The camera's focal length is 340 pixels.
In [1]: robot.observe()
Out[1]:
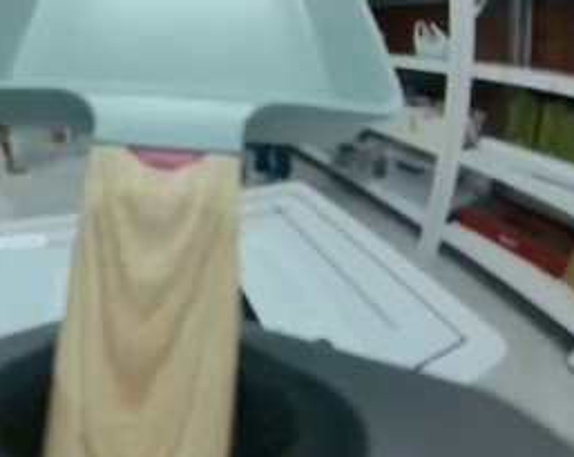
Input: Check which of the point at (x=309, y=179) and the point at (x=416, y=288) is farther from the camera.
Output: The point at (x=309, y=179).
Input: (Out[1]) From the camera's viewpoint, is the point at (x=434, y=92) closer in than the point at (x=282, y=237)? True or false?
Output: False.
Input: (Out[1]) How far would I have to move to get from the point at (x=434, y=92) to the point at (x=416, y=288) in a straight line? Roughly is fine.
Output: 2.2 m.
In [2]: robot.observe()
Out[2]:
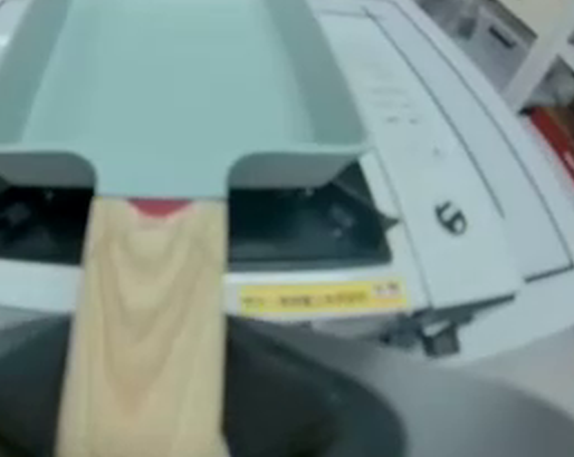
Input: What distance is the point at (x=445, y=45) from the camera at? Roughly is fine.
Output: 0.5 m.
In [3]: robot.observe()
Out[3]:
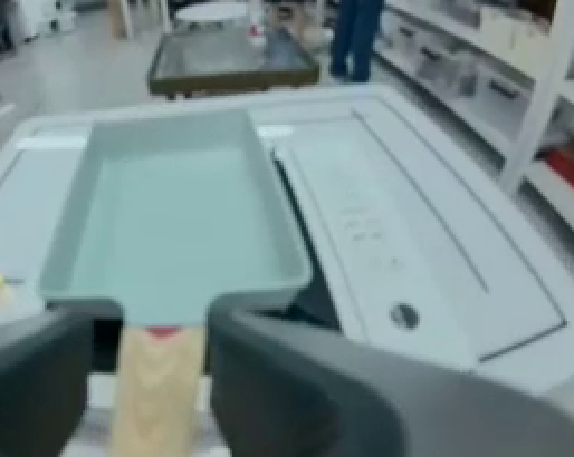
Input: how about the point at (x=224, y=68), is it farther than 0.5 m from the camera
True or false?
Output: True.
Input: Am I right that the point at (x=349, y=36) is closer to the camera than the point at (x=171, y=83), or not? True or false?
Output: False.
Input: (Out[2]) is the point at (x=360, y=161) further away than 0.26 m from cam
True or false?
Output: False.
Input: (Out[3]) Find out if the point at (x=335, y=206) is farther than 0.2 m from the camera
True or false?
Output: True.
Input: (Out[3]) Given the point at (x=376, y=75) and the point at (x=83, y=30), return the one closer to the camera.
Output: The point at (x=376, y=75).
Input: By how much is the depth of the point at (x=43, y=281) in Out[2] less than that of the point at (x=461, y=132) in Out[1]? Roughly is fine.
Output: 1.6 m.
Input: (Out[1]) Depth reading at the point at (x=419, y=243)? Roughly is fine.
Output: 2.2 m.
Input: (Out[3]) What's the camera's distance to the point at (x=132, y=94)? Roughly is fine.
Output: 2.4 m.
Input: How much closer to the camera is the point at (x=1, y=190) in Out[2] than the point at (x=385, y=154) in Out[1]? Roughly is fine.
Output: 2.1 m.
